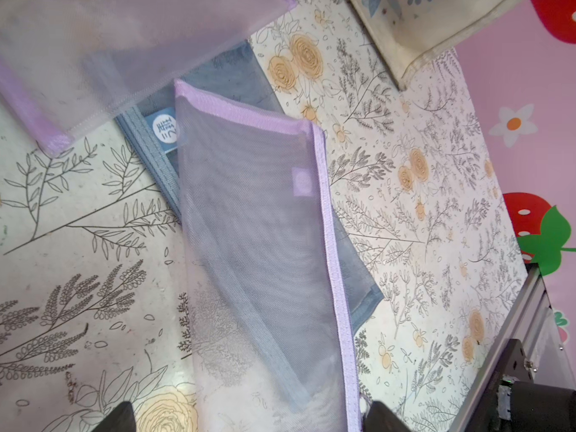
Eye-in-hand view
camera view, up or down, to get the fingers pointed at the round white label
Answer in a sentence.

Head up to aim at the round white label.

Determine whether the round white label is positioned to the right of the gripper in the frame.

No

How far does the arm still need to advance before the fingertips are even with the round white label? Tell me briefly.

11.9 centimeters along the approach axis.

